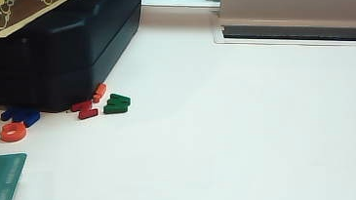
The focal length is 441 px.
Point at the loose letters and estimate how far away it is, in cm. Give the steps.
Position in the image: (118, 108)
Edges: (104, 103), (130, 103)
Apparent span = 130 - 104 = 26 px
True span ~ 2.6 cm
Depth = focal length * true span / apparent span = 441 * 2.6 / 26 = 44.1 cm
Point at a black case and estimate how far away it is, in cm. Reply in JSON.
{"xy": [22, 53], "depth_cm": 40.7}
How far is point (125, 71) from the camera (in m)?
0.523
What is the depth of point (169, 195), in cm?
33.8
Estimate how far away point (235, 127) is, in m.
0.420
